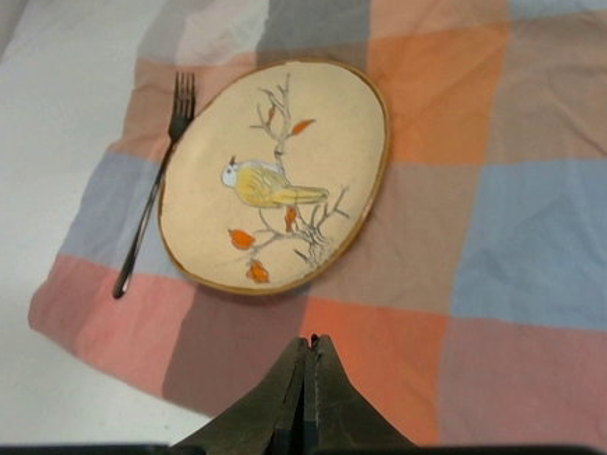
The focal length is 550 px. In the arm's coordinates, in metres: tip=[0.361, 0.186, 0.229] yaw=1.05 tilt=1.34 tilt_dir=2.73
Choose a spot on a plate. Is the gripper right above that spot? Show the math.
Plate: pixel (276, 169)
Going straight down, the gripper lands at: (464, 443)
Gap right in the image ~ -0.119 m
Gap up in the image ~ 0.213 m
Image right, in the arm's axes = (cos(yaw), sin(yaw)) = (cos(1.05), sin(1.05)) = (0.498, 0.867)
Image up, in the arm's axes = (-sin(yaw), cos(yaw)) = (-0.867, 0.498)
Move = gap right * image right + gap up * image up = -0.119 * (0.498, 0.867) + 0.213 * (-0.867, 0.498) = (-0.244, 0.003) m
Goal = tip + move = (0.361, 0.186) + (-0.244, 0.003) = (0.117, 0.189) m
Length of the move = sqrt((-0.244)**2 + 0.003**2) = 0.244 m
Lined up (within 0.02 m)? 0.244 >= 0.02, so no
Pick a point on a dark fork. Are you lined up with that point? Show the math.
Dark fork: pixel (183, 91)
Going straight down, the gripper lands at: (464, 443)
Gap right in the image ~ -0.213 m
Gap up in the image ~ 0.321 m
Image right, in the arm's axes = (cos(yaw), sin(yaw)) = (cos(1.05), sin(1.05)) = (0.498, 0.867)
Image up, in the arm's axes = (-sin(yaw), cos(yaw)) = (-0.867, 0.498)
Move = gap right * image right + gap up * image up = -0.213 * (0.498, 0.867) + 0.321 * (-0.867, 0.498) = (-0.384, -0.025) m
Goal = tip + move = (0.361, 0.186) + (-0.384, -0.025) = (-0.023, 0.161) m
Length of the move = sqrt((-0.384)**2 + (-0.025)**2) = 0.385 m
Lined up (within 0.02 m)? 0.385 >= 0.02, so no
